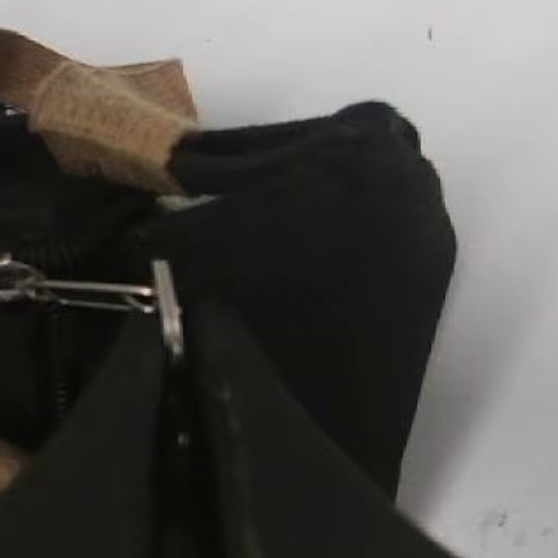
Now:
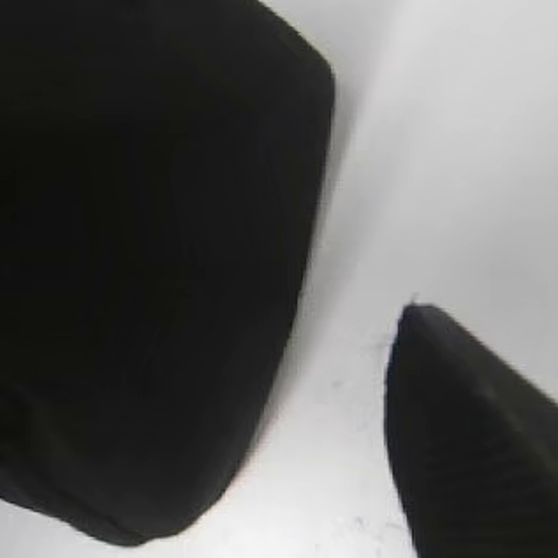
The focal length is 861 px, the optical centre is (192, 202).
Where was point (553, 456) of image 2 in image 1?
on the gripper
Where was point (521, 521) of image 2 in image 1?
on the gripper
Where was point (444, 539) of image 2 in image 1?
on the gripper
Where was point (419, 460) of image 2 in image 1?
on the gripper
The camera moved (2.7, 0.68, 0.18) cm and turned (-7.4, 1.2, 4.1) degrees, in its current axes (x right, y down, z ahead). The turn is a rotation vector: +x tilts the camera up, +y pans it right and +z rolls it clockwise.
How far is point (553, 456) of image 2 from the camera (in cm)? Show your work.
Match in image 1: it moves with the camera, so can't triangulate
Depth by eye ~ 8.2 cm
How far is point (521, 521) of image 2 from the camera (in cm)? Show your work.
Match in image 1: it moves with the camera, so can't triangulate
Depth by eye ~ 8.1 cm
